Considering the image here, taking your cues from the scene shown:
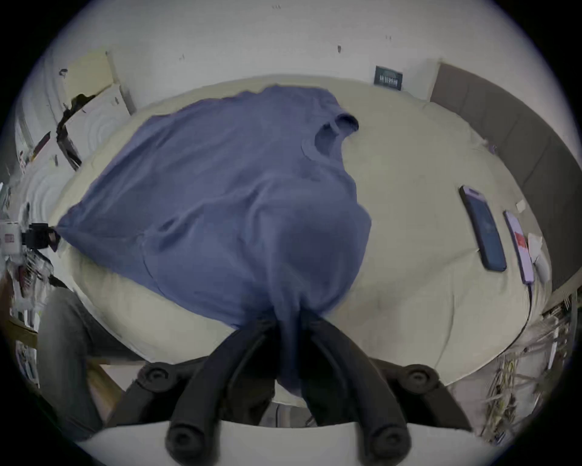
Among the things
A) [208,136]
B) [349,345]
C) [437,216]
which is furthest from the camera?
[208,136]

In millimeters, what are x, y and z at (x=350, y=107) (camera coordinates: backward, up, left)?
(-319, 293, -138)

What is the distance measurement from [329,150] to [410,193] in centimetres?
12.2

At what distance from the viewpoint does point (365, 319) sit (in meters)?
0.117

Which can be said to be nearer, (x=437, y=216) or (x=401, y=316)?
(x=401, y=316)

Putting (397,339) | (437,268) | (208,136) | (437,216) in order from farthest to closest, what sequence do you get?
(208,136)
(437,216)
(437,268)
(397,339)

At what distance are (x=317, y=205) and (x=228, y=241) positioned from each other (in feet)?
0.288

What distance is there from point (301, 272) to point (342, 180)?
114 mm

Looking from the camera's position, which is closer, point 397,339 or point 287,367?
point 287,367

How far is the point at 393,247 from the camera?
0.147 m

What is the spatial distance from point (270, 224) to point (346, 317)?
10.0cm

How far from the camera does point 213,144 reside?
228mm

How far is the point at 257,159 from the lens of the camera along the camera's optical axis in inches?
8.06

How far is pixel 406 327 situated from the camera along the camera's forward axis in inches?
4.33

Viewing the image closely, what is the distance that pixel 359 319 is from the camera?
0.118 meters

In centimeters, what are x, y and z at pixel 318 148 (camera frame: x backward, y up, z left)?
(-21.3, 11.4, -3.7)

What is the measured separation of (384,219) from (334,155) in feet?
0.354

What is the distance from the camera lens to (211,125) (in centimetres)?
26.2

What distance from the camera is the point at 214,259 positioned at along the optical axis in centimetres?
14.3

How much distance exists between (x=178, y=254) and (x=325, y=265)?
14.2cm

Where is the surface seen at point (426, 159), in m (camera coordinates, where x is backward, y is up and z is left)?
(-0.223, 0.129, -0.237)

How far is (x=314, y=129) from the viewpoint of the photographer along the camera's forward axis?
0.761 feet

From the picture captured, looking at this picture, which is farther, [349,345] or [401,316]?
[401,316]
